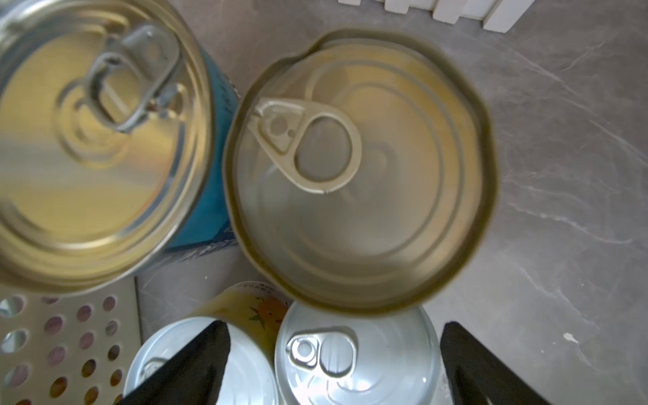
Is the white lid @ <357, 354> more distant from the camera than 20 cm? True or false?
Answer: False
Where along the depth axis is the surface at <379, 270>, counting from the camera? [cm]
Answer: 6.4 cm
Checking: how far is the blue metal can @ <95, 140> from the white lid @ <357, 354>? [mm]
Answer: 123 mm
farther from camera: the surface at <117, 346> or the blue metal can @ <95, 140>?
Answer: The surface at <117, 346>
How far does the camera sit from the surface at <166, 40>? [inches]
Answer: 2.5 in
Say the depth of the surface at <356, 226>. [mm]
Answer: 64 mm
